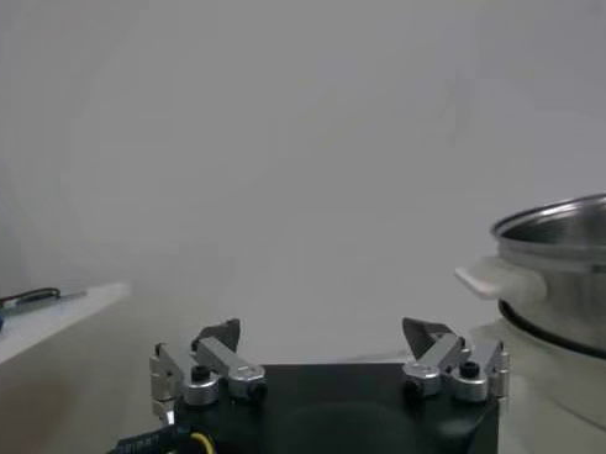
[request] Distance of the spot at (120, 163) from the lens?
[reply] 66.1cm
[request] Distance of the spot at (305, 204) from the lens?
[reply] 64.8cm
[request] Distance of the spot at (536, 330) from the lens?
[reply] 30.8cm
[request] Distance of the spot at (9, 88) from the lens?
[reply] 66.1cm
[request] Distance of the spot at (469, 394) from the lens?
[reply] 14.8cm
